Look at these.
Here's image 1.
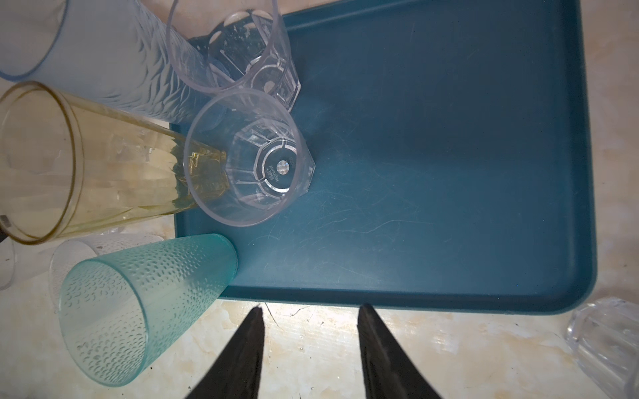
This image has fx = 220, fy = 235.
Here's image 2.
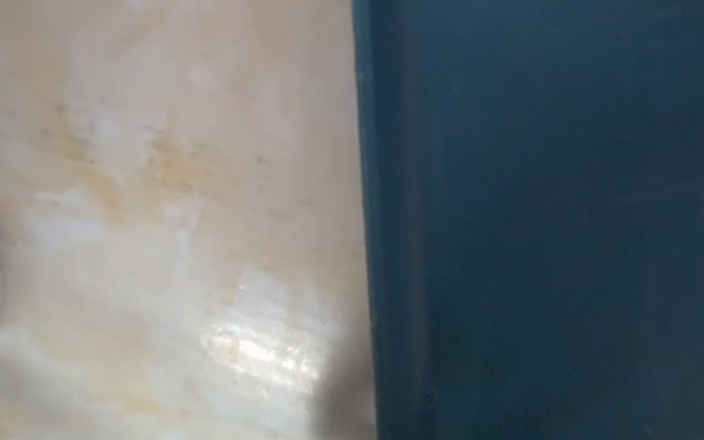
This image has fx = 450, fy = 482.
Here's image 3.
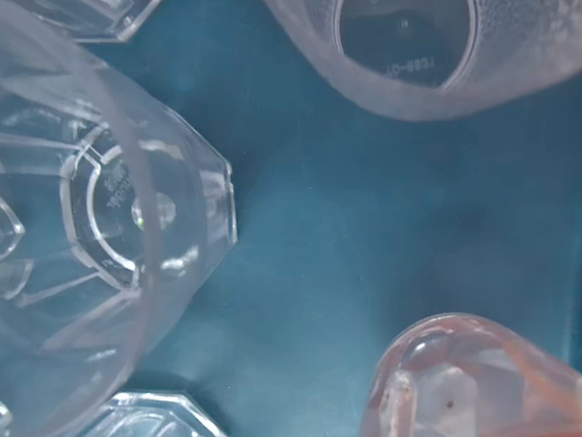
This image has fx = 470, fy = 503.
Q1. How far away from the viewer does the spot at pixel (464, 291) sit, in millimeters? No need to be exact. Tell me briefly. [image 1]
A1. 201 mm, roughly.

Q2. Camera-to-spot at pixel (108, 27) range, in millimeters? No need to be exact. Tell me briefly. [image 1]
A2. Approximately 131 mm.

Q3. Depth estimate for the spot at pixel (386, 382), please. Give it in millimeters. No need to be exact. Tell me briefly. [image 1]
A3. About 67 mm.

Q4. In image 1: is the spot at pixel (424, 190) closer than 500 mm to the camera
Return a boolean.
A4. true

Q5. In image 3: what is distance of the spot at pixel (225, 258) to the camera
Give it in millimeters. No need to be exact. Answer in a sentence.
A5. It's about 185 mm away.

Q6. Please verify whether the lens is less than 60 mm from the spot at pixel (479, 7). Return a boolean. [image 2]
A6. false

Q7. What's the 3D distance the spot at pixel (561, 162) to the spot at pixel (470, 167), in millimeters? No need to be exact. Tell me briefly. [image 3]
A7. Roughly 33 mm.

